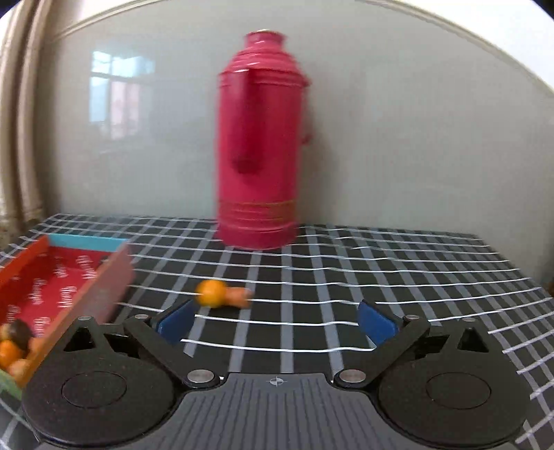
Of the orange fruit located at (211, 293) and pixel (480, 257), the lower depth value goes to the orange fruit located at (211, 293).
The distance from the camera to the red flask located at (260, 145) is 35.7 centimetres.
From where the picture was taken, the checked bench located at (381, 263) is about 40.3 centimetres away.
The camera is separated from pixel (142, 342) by 6.7 centimetres.
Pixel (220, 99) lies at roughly 36.3 centimetres from the camera.
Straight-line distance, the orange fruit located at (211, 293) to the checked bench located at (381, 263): 27.7 centimetres.
